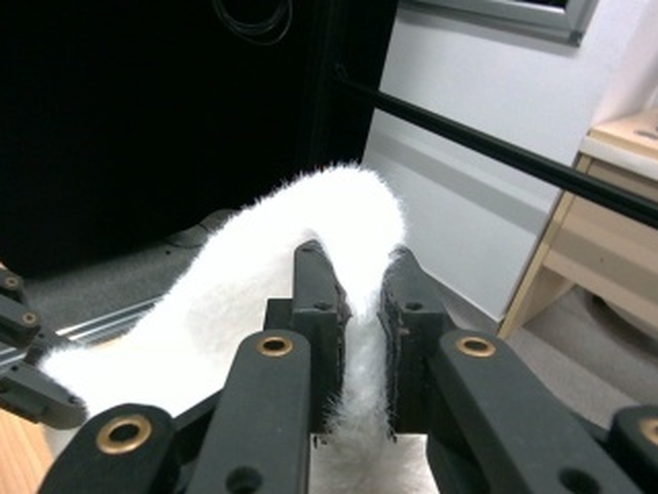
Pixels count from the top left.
the point at (x=204, y=241) farther than the point at (x=153, y=285) by	27cm
lens-to-point at (x=21, y=324) distance	20cm
the point at (x=626, y=31) depth from viewpoint	102cm
the point at (x=278, y=62)/the point at (x=21, y=379) farther from lens	the point at (x=278, y=62)
the point at (x=19, y=87) depth value	109cm
the point at (x=204, y=241) ↔ the point at (x=153, y=285) distance	33cm
